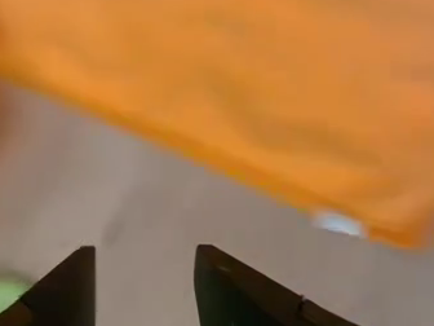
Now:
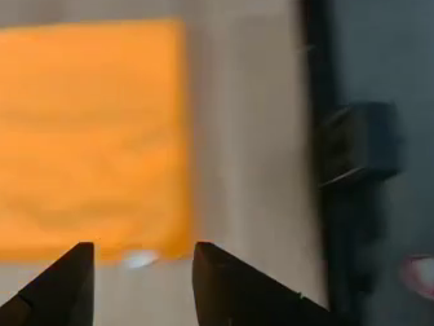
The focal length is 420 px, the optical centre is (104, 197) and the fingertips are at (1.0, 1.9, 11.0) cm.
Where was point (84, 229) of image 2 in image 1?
[295, 161]
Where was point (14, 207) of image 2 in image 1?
[220, 94]
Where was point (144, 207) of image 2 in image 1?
[382, 165]
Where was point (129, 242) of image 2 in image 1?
[340, 201]
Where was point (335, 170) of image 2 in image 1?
out of view
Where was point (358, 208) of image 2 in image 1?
out of view
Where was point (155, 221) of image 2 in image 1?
[390, 191]
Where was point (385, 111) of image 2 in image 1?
out of view
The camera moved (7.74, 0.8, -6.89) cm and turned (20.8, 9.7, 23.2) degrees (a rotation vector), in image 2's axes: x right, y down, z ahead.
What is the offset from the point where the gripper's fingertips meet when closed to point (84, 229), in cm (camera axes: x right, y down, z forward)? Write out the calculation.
Same point in image 1: (295, 161)
Lens distortion: small
Corrected for the turn = (295, 161) rotated by (-20.8, -9.7, -23.2) degrees = (219, 254)
Shift in x = 219 - 84 = 135 px
Pixels from centre = 219 - 104 = 115 px
Depth = (focal length · move right - pixels from centre · move ahead) / shift = (420 · 7.74 - 115 · (-6.89)) / 135 = (3250.8 - (-792.35)) / 135 = 4043.15 / 135 = 29.9 cm
Right of the camera = (x - centre x) · depth / focal length = (84 - 104) · 29.9 / 420 = -1.4 cm
Down from the camera = (y - centre y) · depth / focal length = (229 - 197) · 29.9 / 420 = 2.3 cm
From the fingertips = (right, down, depth) - fingertips = (-1.4, 2.3, 29.9) - (1.0, 1.9, 11.0) = (-2.4, 0.4, 18.9) cm
If I closed now, would that point be between the fingertips? no
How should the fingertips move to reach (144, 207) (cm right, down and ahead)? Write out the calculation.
Same point in image 1: (382, 165)
Lens distortion: small
Corrected for the turn = (382, 165) rotated by (-20.8, -9.7, -23.2) degrees = (287, 227)
Shift in x = 287 - 144 = 143 px
Pixels from centre = 287 - 104 = 183 px
Depth = (focal length · move right - pixels from centre · move ahead) / shift = (420 · 7.74 - 183 · (-6.89)) / 143 = (3250.8 - (-1260.87)) / 143 = 4511.67 / 143 = 31.6 cm
Right of the camera = (x - centre x) · depth / focal length = (144 - 104) · 31.6 / 420 = 3.0 cm
Down from the camera = (y - centre y) · depth / focal length = (207 - 197) · 31.6 / 420 = 0.8 cm
From the fingertips = (right, down, depth) - fingertips = (3.0, 0.8, 31.6) - (1.0, 1.9, 11.0) = (2.0, -1.1, 20.6) cm
If I closed now, would that point be between the fingertips? no
